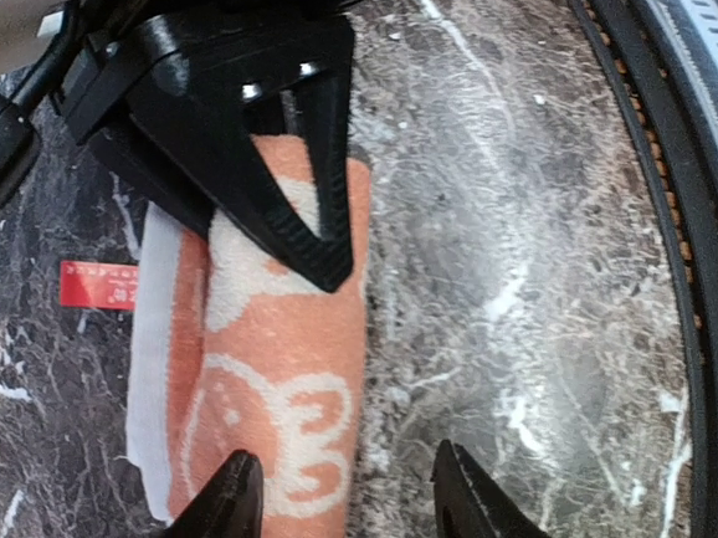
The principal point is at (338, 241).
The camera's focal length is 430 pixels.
1. vector from the fingertips to the red tag, camera axes (x right, y down, z forward), in millimetres?
-111, -35, 73
